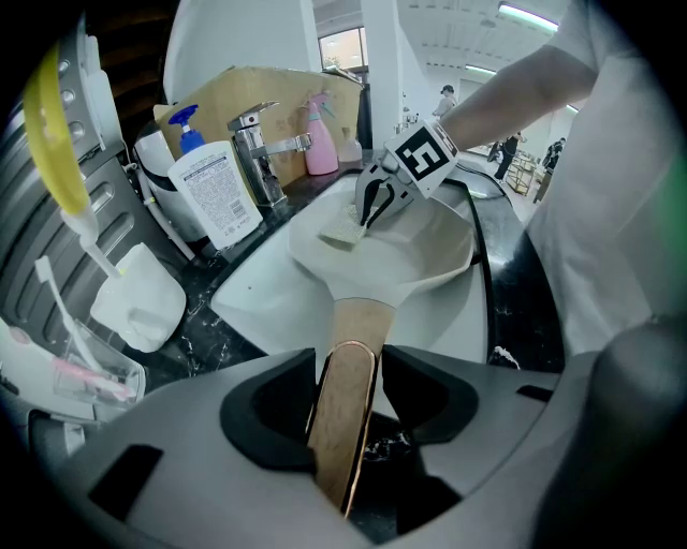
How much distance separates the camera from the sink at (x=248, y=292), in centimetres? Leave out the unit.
19.0

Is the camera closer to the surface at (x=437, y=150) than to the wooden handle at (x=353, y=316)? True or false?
false

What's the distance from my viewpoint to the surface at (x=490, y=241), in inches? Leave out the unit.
6.7

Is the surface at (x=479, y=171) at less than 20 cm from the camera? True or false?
false

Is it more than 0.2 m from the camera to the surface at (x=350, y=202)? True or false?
true

